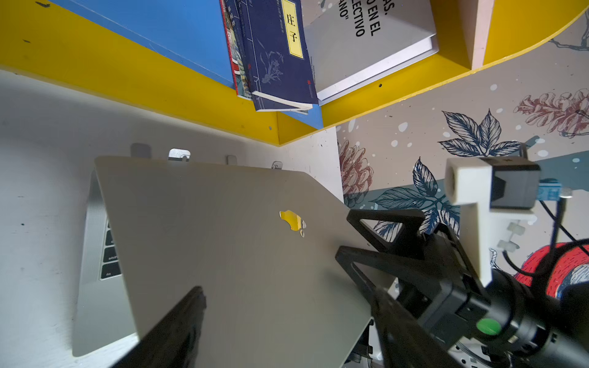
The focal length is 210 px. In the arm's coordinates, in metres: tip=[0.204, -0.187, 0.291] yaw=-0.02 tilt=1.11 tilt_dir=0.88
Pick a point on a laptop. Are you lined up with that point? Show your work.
Laptop: pixel (248, 230)
Spot straight below the gripper: (224, 285)
Gap right in the picture ~ 0.038 m
Gap up in the picture ~ 0.035 m
Picture right, in the arm's axes = (cos(yaw), sin(yaw)) = (cos(-0.02), sin(-0.02)) = (1.000, -0.020)
Picture up, in the arm's axes = (-sin(yaw), cos(yaw)) = (0.020, 1.000)
Move = gap right * picture right + gap up * picture up = 0.038 * (1.000, -0.020) + 0.035 * (0.020, 1.000) = (0.039, 0.034) m
New position = tip + move = (0.204, -0.187) + (0.039, 0.034) = (0.243, -0.153) m
Distance to move = sqrt(0.039**2 + 0.034**2) = 0.052 m
Lined up (within 0.02 m)? 0.052 >= 0.02, so no
